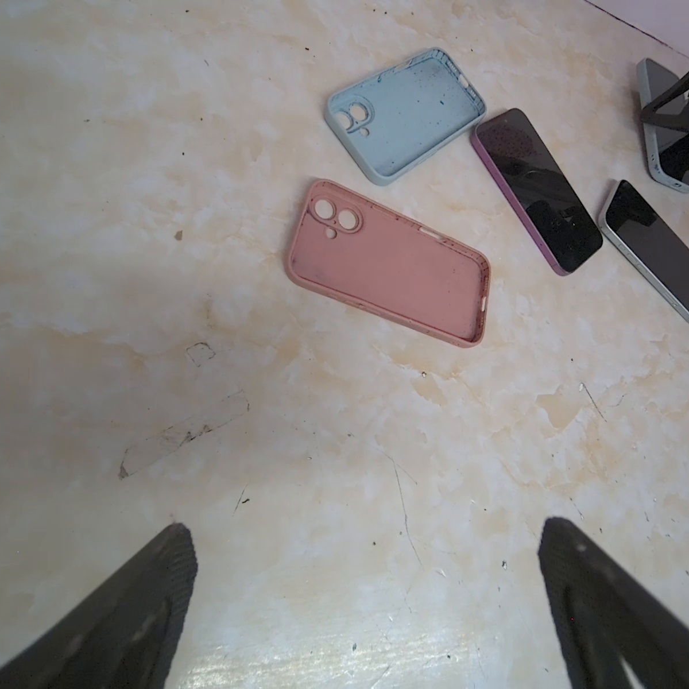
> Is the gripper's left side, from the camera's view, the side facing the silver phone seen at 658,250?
no
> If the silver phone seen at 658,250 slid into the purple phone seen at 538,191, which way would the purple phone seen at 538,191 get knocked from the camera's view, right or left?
left
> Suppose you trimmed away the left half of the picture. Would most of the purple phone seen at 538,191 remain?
yes
